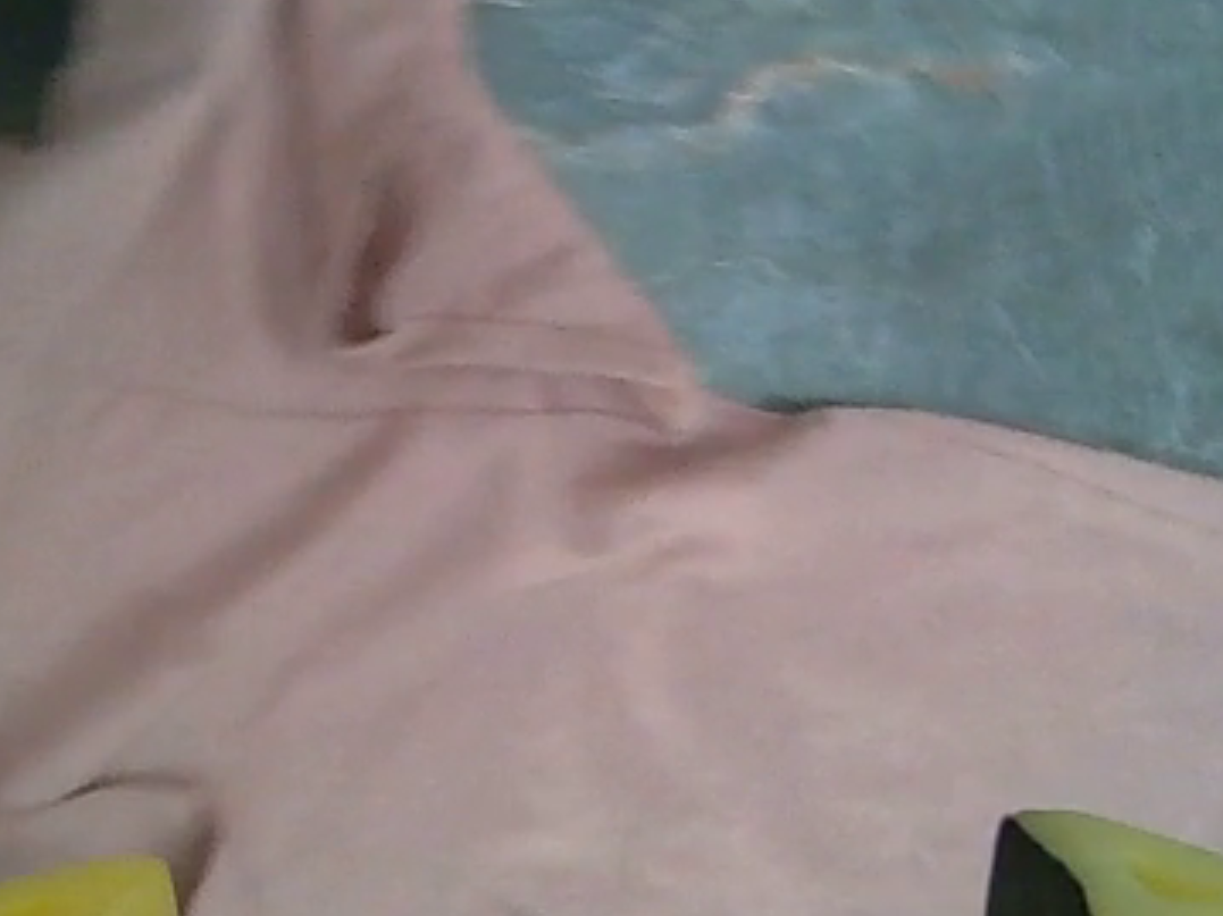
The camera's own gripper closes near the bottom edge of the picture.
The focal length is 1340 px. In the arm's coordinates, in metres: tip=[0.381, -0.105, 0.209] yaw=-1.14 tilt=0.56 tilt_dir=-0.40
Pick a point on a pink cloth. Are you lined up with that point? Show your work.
Pink cloth: at (212, 485)
Going straight down, the gripper lands at: (190, 493)
Error right in the image ≈ 0.005 m
Error up in the image ≈ 0.002 m
Image right, in the arm's axes = (cos(yaw), sin(yaw)) = (cos(-1.14), sin(-1.14)) = (0.418, -0.909)
Image up, in the arm's axes = (-sin(yaw), cos(yaw)) = (0.909, 0.418)
Move = error right × image right + error up × image up = 0.005 × (0.418, -0.909) + 0.002 × (0.909, 0.418) = (0.004, -0.004) m
Target = tip + move = (0.381, -0.105) + (0.004, -0.004) = (0.385, -0.109) m
Distance to move = √(0.004² + (-0.004)²) = 0.006 m
Lined up (within 0.02 m)? 0.006 < 0.02, so yes
